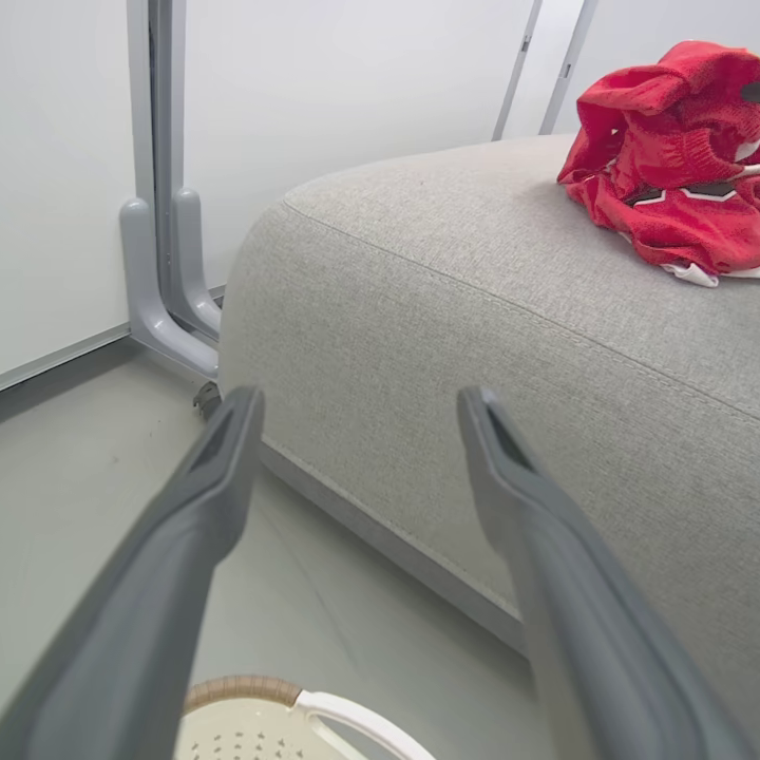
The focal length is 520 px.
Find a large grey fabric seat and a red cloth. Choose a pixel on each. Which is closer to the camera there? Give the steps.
Large grey fabric seat: at (730, 410), depth ≈ 28.3 cm
Red cloth: at (660, 175), depth ≈ 36.7 cm
Compare the depths: 28.3 < 36.7
Answer: large grey fabric seat
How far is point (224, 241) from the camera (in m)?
0.776
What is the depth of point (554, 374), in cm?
31.8
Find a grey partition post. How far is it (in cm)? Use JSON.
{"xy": [163, 262], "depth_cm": 70.3}
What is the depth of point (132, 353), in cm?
76.0
